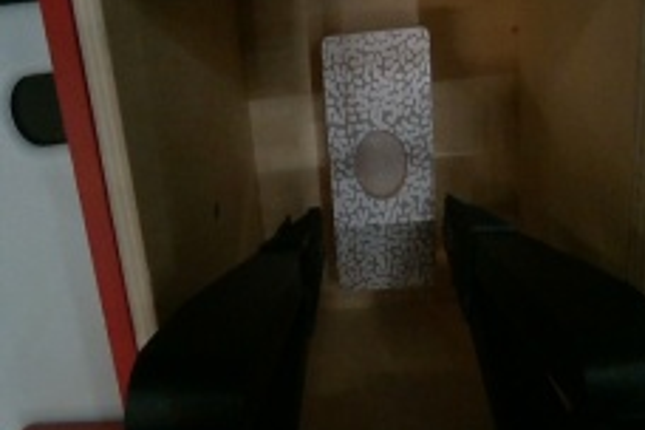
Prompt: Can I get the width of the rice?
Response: Approximately 3.4 centimetres.

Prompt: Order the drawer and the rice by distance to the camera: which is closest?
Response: The drawer.

